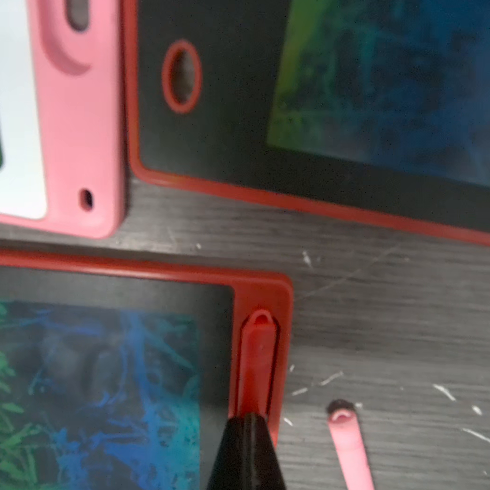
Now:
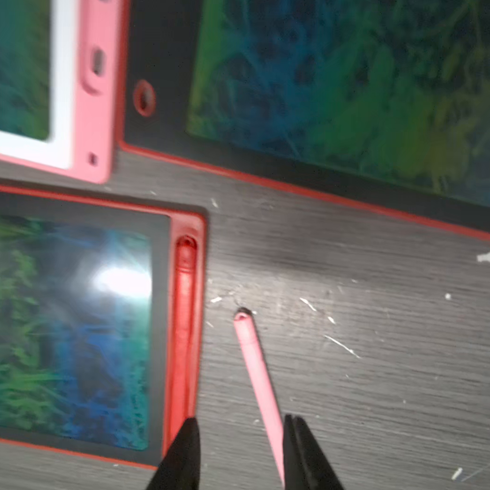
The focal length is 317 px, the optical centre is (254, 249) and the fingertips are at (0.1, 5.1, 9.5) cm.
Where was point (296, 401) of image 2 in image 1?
out of view
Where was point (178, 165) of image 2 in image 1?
[246, 201]
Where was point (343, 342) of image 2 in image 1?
[489, 435]
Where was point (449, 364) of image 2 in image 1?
out of view
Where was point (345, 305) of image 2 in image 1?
out of view
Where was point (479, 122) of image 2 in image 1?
out of view
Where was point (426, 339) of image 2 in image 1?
out of view
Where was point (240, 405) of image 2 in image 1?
out of view
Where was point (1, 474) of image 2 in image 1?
out of view
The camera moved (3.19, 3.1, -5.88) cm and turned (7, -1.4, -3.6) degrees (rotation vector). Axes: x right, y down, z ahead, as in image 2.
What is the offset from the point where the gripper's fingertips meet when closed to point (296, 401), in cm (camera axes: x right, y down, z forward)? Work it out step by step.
Same point in image 1: out of view, so can't triangulate
Estimated depth ≈ 16.3 cm
Right of the camera ≈ 2.1 cm
Down from the camera ≈ 7.3 cm
From the fingertips = (right, down, depth) - fingertips = (2.1, 7.3, 16.3) - (0.1, 5.1, 9.5) = (2.0, 2.2, 6.8) cm
Would closing now pinch that exact spot? no
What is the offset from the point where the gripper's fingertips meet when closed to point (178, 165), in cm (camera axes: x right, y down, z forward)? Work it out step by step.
Same point in image 1: (246, 201)
Lens distortion: small
With the camera's turn undone = (246, 201) rotated by (-7, 1.4, 3.6) degrees = (256, 240)
Disparity in x = 256 - 178 = 78 px
Pixels from centre = 256 - 254 = 2 px
Depth = (focal length · move right - pixels from centre · move ahead) / disparity = (317 · 3.19 - 2 · (-5.88)) / 78 = (1011.23 - (-11.76)) / 78 = 1022.99 / 78 = 13.1 cm
Right of the camera ≈ -3.2 cm
Down from the camera ≈ -3.3 cm
From the fingertips = (right, down, depth) - fingertips = (-3.2, -3.3, 13.1) - (0.1, 5.1, 9.5) = (-3.3, -8.4, 3.6) cm
Would closing now pinch that exact spot? no
